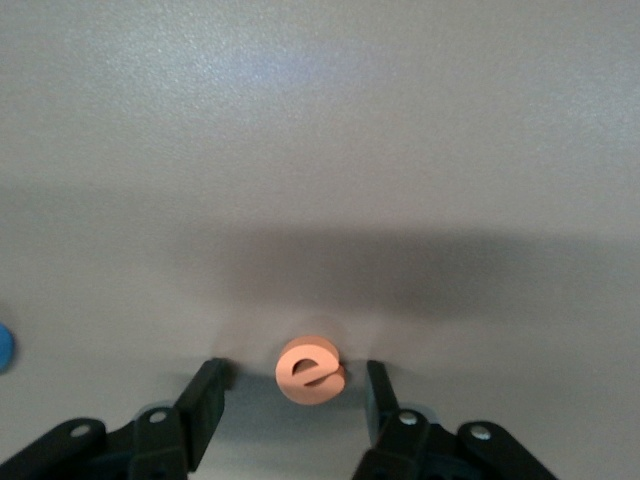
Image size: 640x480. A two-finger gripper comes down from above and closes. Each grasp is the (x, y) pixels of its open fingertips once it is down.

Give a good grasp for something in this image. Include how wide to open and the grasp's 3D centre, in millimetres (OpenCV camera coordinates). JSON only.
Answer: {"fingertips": [[252, 359], [372, 371]], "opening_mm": 48, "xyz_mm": [-4, 49, 153]}

